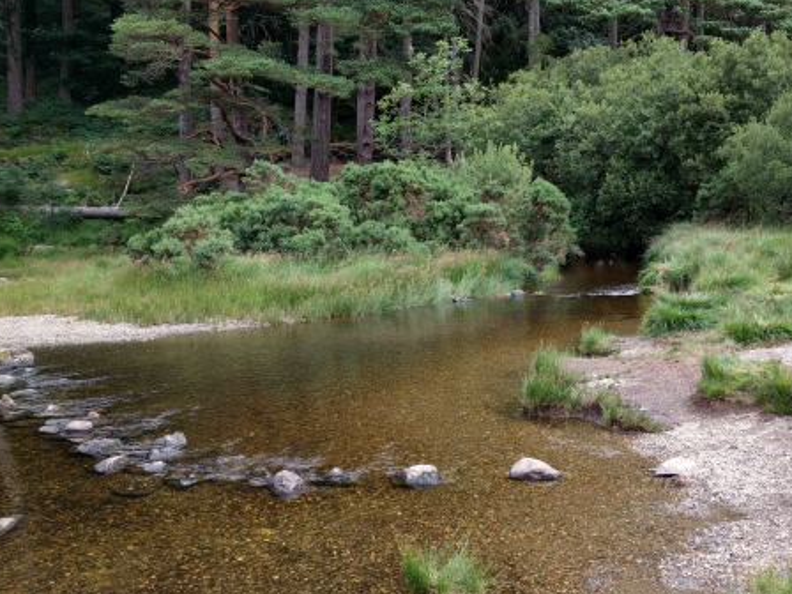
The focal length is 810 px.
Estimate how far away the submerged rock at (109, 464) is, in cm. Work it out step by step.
Edge pixels: (94, 470), (128, 458)
Physical span ~ 31.5 cm
Span in pixels = sqrt((128 - 94)**2 + (470 - 458)**2) = 36 px
Distance from the camera = focal length * physical span / span in pixels = 810 * 31.5 / 36 = 708.8 cm
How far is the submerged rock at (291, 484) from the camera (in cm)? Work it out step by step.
Edge pixels: (271, 484), (306, 484)
Physical span ~ 27.9 cm
Span in pixels = 306 - 271 = 35 px
Distance from the camera = focal length * physical span / span in pixels = 810 * 27.9 / 35 = 645.7 cm
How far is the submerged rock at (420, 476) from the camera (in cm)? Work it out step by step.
Edge pixels: (400, 478), (440, 474)
Physical span ~ 32.0 cm
Span in pixels = sqrt((440 - 400)**2 + (478 - 474)**2) = 40 px
Distance from the camera = focal length * physical span / span in pixels = 810 * 32.0 / 40 = 648.0 cm
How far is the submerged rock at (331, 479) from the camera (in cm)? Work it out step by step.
Edge pixels: (307, 481), (355, 481)
Physical span ~ 39.1 cm
Span in pixels = 355 - 307 = 48 px
Distance from the camera = focal length * physical span / span in pixels = 810 * 39.1 / 48 = 659.8 cm
